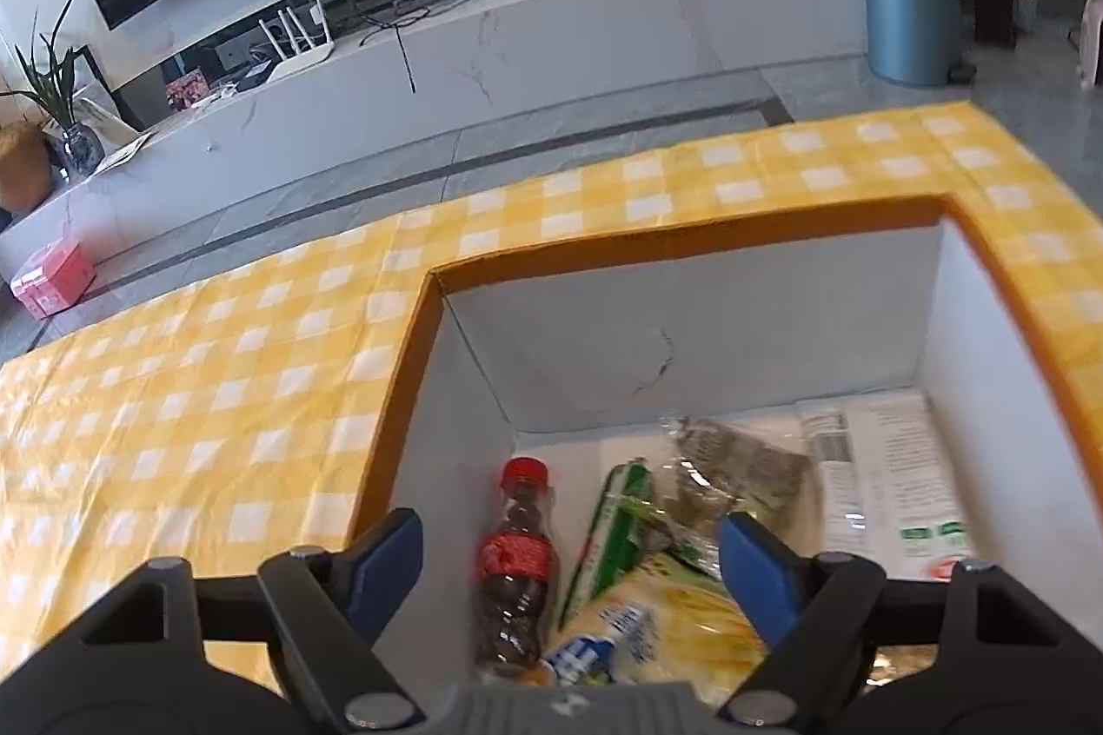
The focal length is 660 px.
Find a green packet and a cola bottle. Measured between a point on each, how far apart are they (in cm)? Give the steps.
Green packet: at (614, 533), depth ≈ 25.2 cm
Cola bottle: at (513, 556), depth ≈ 25.1 cm
Offset in the image plane ≈ 4.1 cm
Depth offset = 25.2 - 25.1 = 0.1 cm
Straight-line distance = √(offset in the image plane² + depth offset²) = √(4.1² + 0.1²) = 4.1 cm
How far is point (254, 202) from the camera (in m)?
1.676
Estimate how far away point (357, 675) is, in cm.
6.1
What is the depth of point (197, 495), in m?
0.354
